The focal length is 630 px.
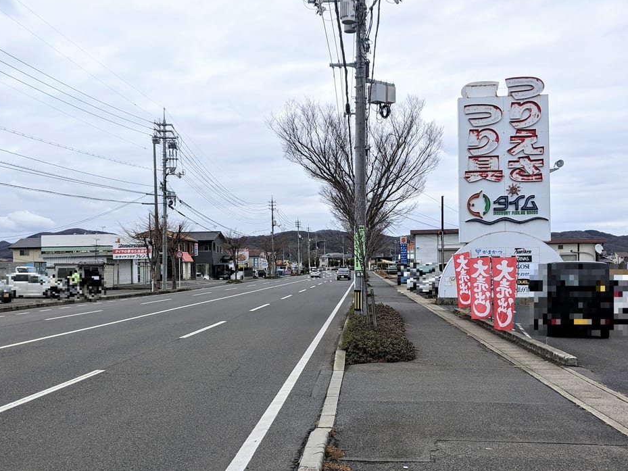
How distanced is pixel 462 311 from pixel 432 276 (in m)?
16.0

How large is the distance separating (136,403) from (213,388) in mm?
1190

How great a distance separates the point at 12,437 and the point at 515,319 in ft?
42.5

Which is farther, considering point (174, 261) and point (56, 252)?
point (56, 252)

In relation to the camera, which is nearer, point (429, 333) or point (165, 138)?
point (429, 333)

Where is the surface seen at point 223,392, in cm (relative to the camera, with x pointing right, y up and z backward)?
(-114, -199, -789)

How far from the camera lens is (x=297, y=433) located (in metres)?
6.05

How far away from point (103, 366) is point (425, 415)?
545 cm

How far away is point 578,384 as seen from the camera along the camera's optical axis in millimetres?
8512

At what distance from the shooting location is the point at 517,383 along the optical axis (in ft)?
28.4

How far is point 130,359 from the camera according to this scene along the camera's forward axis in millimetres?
10517

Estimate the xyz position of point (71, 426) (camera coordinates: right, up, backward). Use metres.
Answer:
(-2.40, -1.90, -6.16)

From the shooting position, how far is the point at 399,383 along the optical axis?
8.64 meters

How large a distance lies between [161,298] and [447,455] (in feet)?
94.9

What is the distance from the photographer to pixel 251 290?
40.1 m

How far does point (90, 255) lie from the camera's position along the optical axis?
187 ft

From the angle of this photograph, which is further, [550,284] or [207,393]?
[550,284]

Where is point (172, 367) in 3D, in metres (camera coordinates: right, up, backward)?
(-2.20, -2.07, -9.75)

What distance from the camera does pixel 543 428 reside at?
6.19m

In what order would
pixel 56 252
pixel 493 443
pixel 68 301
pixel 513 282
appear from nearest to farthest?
pixel 493 443
pixel 513 282
pixel 68 301
pixel 56 252

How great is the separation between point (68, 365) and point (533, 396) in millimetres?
6912

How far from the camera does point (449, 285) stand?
81.0 feet

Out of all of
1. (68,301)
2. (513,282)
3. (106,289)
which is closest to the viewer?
(513,282)
